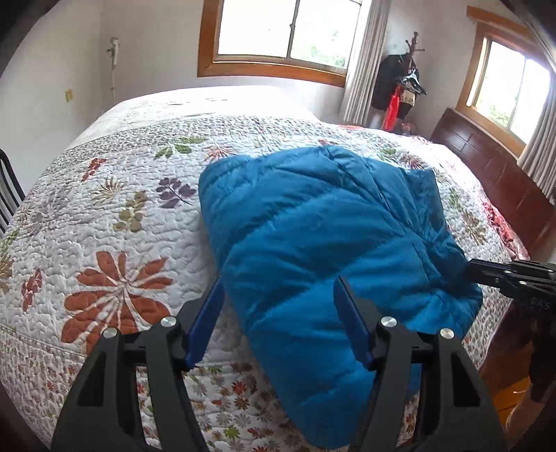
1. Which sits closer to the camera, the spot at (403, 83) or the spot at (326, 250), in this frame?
Going with the spot at (326, 250).
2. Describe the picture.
Black grippers reach toward a dark blue piece of fabric spread on a floral-covered bed in a room with wood-framed windows.
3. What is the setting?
It is a bedroom with a bed covered in a floral-patterned spread.
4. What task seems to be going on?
Handling or folding a cloth item
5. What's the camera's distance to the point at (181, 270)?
About 8.8 inches from the camera.
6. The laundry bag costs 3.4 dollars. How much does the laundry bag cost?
The laundry bag costs 3.4 dollars.
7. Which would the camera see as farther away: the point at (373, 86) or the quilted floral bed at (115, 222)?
The farther one is the point at (373, 86).
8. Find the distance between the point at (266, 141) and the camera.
18.5 inches.
